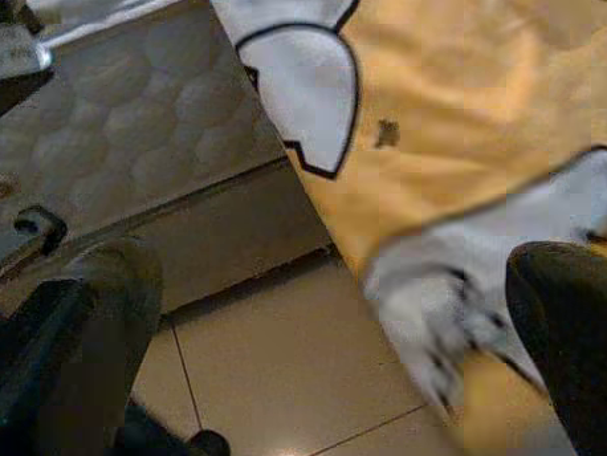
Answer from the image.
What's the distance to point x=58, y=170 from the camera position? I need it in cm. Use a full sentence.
The distance between the lens and point x=58, y=170 is 51.0 cm.
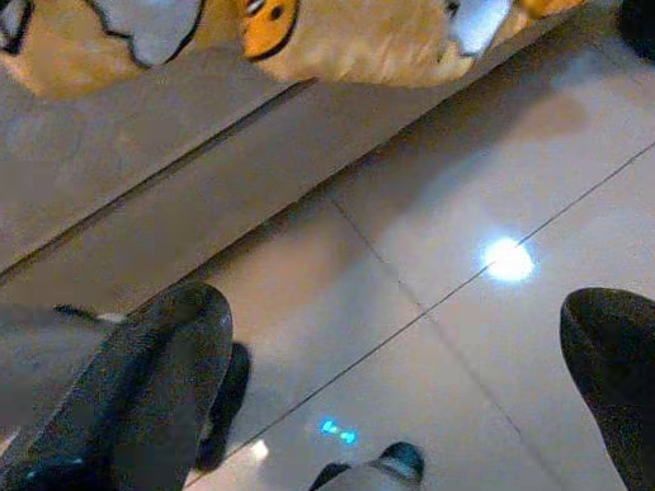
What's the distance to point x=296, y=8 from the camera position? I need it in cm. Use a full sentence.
The distance between the lens and point x=296, y=8 is 38.9 cm.
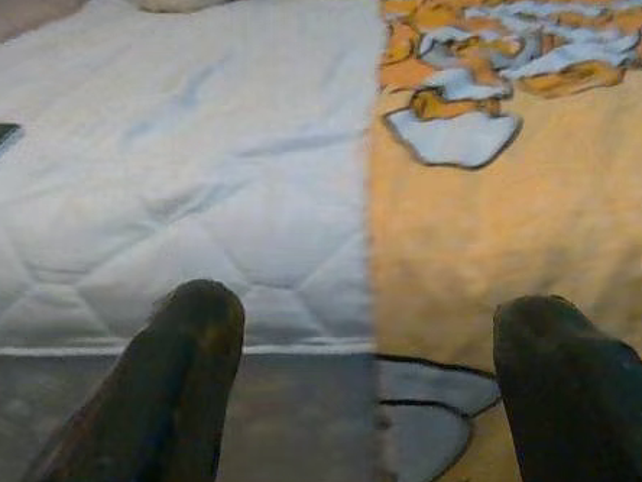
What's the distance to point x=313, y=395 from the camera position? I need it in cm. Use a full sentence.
The distance between the lens and point x=313, y=395 is 50.0 cm.
